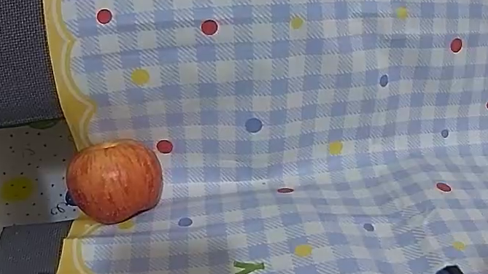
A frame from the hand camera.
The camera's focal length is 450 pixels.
Horizontal move in the image needed to bring the gingham cloth at (371, 111) to the red apple: left.
Vertical direction in the photo, the gingham cloth at (371, 111) to the red apple: down.
